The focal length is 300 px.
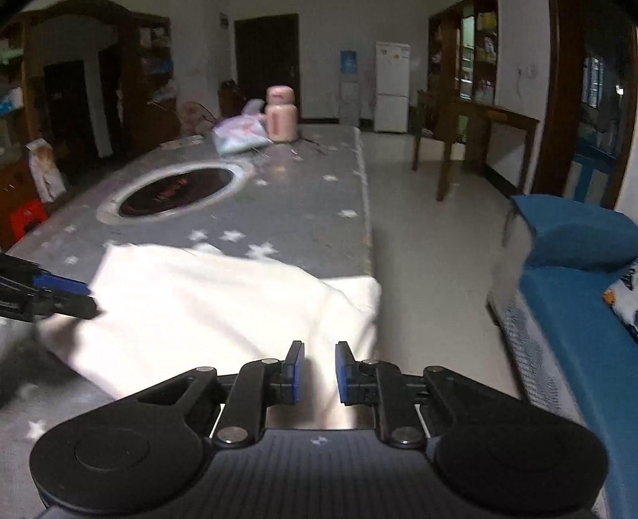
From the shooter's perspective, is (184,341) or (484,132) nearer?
(184,341)

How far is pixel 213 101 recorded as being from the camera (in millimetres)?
3480

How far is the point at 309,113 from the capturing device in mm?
4257

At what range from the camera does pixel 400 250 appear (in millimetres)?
1520

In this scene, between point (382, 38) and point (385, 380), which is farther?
point (382, 38)

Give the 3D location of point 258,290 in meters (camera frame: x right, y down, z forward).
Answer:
(-0.046, 0.011, 0.221)

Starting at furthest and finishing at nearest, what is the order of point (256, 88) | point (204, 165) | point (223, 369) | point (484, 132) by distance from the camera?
point (256, 88) → point (484, 132) → point (204, 165) → point (223, 369)

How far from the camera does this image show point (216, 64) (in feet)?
10.90

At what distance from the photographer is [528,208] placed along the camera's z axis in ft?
2.60

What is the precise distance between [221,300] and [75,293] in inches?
5.06

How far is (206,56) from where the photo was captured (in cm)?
304.2

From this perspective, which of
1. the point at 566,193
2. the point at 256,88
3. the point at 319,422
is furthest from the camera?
the point at 256,88

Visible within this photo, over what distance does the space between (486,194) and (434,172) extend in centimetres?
60.1

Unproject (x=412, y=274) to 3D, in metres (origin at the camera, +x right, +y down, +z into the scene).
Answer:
(0.442, -0.007, 1.362)

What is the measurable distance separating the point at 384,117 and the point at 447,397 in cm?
453.0

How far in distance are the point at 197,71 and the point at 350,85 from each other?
90.69 inches

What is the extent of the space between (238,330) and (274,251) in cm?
13.1

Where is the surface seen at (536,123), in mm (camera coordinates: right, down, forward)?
(1611, -1129, 1528)

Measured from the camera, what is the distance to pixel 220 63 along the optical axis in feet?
11.18

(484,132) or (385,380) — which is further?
(484,132)

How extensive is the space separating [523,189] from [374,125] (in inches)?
107.81

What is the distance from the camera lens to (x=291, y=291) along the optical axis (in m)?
0.22

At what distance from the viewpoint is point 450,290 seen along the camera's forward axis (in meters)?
1.27
